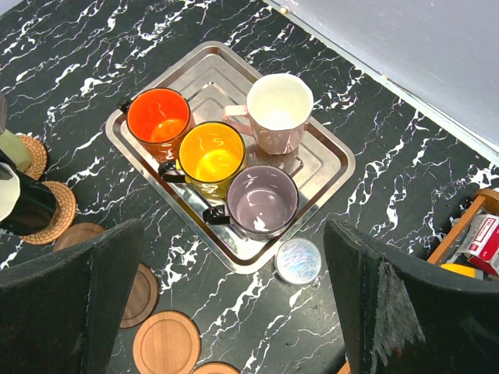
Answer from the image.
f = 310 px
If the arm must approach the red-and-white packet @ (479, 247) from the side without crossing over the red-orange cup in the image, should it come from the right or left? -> right
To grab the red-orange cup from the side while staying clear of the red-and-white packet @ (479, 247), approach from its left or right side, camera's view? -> left
